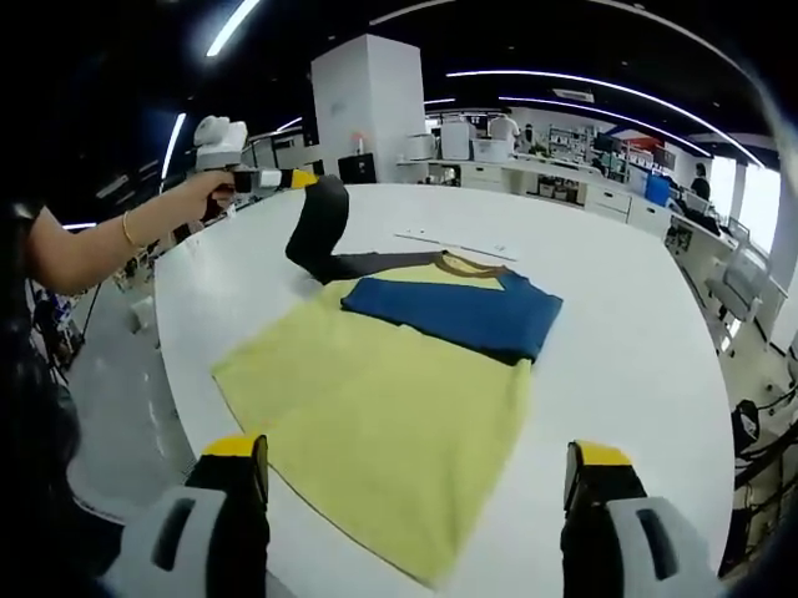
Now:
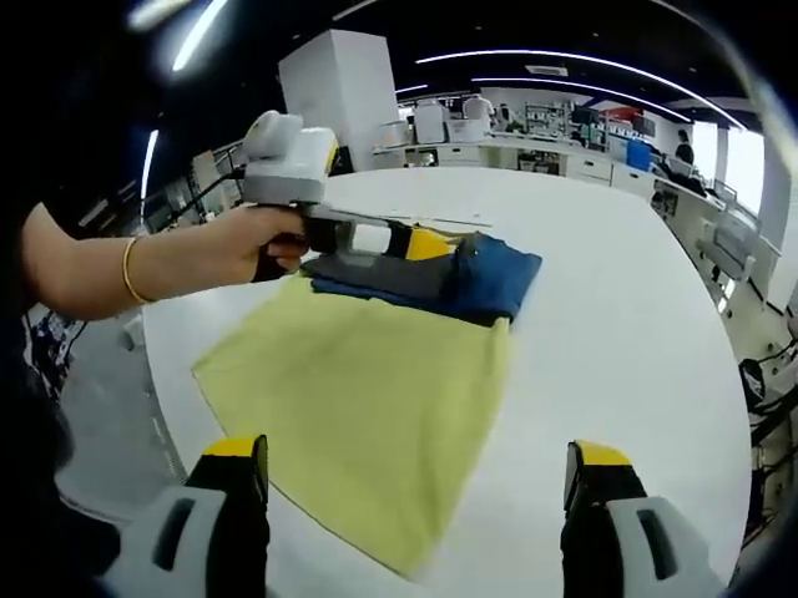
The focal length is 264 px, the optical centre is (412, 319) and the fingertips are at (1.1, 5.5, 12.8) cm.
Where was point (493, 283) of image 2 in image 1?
[517, 323]
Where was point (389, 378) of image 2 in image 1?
[418, 406]
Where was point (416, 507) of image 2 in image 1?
[436, 523]
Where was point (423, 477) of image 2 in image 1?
[443, 496]
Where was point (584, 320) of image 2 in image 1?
[596, 365]
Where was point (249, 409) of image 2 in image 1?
[271, 416]
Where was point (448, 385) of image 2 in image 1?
[472, 418]
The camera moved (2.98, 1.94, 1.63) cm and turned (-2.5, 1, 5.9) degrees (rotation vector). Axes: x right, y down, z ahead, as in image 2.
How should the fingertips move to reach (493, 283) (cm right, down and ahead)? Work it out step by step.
Match in image 1: (517, 323)
Lens distortion: too large to triangulate
Estimated depth ≈ 29.5 cm
Right of the camera ≈ 9.4 cm
Down from the camera ≈ -4.3 cm
From the fingertips = (right, down, depth) - fingertips = (9.4, -4.3, 29.5) - (1.1, 5.5, 12.8) = (8.3, -9.8, 16.7) cm
Would the fingertips close on that exact spot? no
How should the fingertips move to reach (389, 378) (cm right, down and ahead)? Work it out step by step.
Match in image 1: (418, 406)
Lens distortion: small
Corrected for the turn = (418, 406) rotated by (2.5, -1, -5.9) degrees = (422, 393)
Disparity in x = 422 - 389 = 33 px
Pixels from centre = 422 - 412 = 10 px
Depth = (focal length × move right - pixels from centre × move ahead) / disparity = (264 × 2.98 - 10 × 1.63) / 33 = (786.72 - 16.3) / 33 = 770.42 / 33 = 23.3 cm
Right of the camera = (x - centre x) × depth / focal length = (389 - 412) × 23.3 / 264 = -2.0 cm
Down from the camera = (y - centre y) × depth / focal length = (378 - 319) × 23.3 / 264 = 5.2 cm
From the fingertips = (right, down, depth) - fingertips = (-2.0, 5.2, 23.3) - (1.1, 5.5, 12.8) = (-3.1, -0.3, 10.5) cm
Would the fingertips close on that exact spot? no
